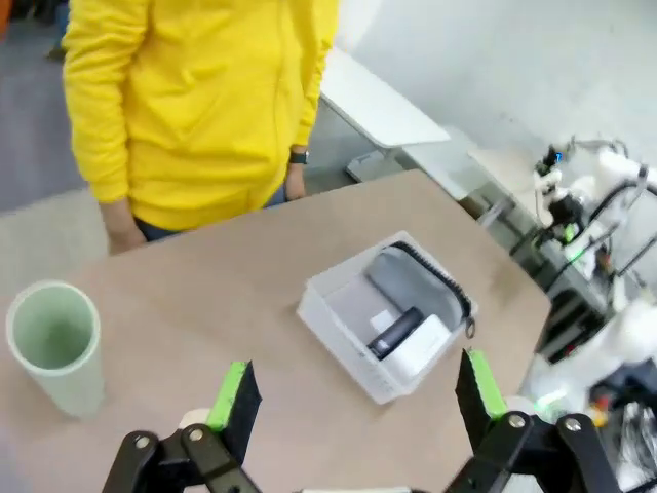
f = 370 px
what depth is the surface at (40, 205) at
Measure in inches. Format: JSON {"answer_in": 55.4}
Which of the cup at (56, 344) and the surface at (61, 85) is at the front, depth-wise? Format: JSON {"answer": "cup at (56, 344)"}
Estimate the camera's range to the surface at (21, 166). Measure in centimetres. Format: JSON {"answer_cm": 146.4}
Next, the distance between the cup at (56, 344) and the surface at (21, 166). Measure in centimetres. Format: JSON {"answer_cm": 194.3}
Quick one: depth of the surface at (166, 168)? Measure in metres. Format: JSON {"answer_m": 0.541}
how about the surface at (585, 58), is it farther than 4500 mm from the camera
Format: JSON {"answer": false}
